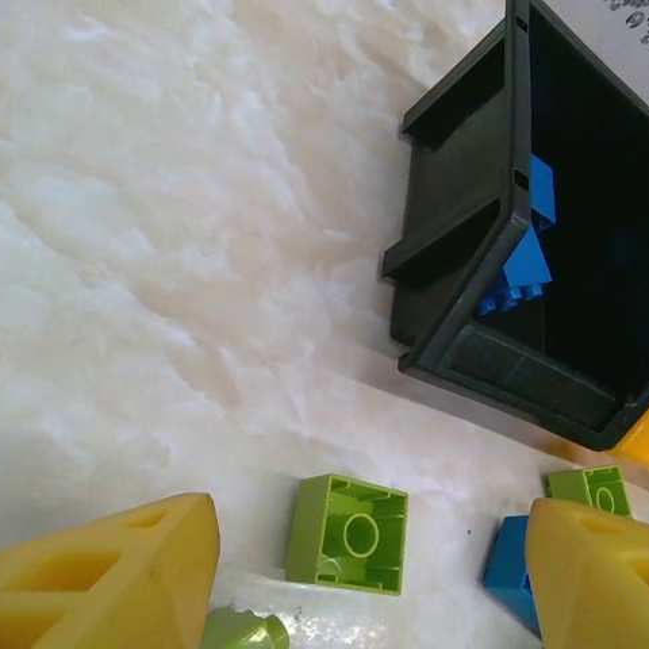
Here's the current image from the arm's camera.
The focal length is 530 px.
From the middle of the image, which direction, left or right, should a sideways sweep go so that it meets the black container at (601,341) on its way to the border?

right

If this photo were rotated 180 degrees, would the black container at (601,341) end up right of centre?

no

